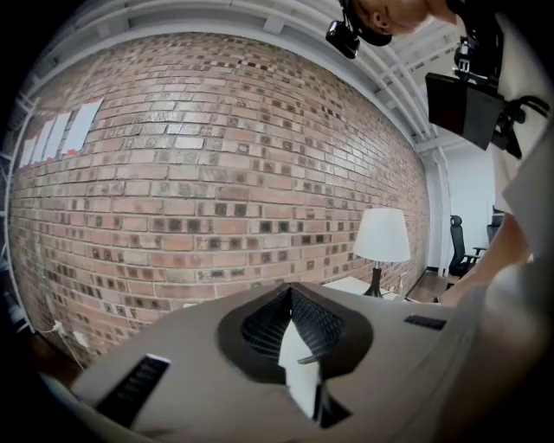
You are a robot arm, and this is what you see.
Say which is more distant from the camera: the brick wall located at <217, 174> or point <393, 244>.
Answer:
The brick wall located at <217, 174> lies farther out.
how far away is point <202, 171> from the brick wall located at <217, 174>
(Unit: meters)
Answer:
About 0.056 meters, straight-line.
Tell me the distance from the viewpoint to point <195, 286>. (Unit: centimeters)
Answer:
Its depth is about 38.3 centimeters.
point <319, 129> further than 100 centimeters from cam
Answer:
no
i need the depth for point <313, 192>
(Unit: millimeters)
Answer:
Maybe 583 millimeters.
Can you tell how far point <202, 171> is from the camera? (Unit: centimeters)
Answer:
Roughly 40.2 centimeters.
